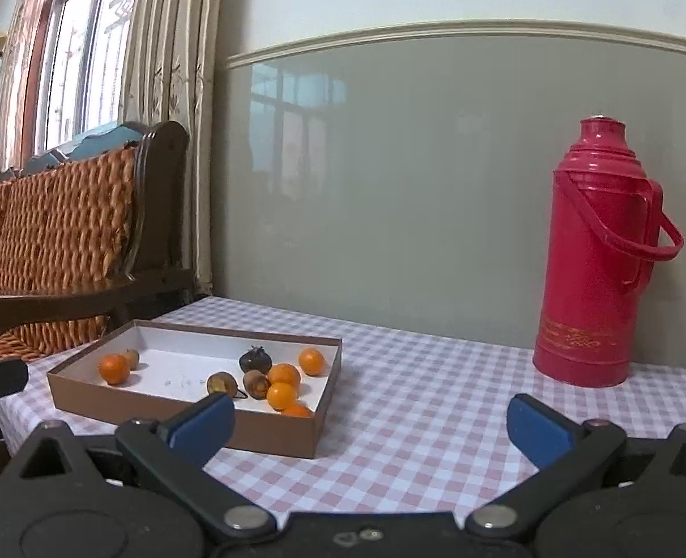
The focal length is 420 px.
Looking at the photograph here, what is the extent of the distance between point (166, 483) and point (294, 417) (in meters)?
0.306

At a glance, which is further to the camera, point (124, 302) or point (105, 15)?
point (105, 15)

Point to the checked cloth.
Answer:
[439, 422]

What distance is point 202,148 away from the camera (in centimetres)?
87.3

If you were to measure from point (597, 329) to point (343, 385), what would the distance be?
34.2 centimetres

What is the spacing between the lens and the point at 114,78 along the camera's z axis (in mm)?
1309

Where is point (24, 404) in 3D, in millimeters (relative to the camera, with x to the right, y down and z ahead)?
(-400, 147, 397)

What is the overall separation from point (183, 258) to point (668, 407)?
965mm

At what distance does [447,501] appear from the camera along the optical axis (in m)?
0.303

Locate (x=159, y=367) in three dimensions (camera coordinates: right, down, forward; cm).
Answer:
(-25.5, 11.9, 53.6)

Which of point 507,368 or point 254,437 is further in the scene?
point 507,368

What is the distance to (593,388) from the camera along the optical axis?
0.481m

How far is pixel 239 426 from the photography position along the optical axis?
0.365 m

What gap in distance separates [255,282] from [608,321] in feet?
2.299

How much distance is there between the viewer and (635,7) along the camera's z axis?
0.481 meters

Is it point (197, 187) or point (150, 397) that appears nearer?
point (150, 397)

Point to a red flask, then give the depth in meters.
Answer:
(598,258), 0.465 meters

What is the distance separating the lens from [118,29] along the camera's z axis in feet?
4.263

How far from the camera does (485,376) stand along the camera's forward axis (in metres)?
0.542
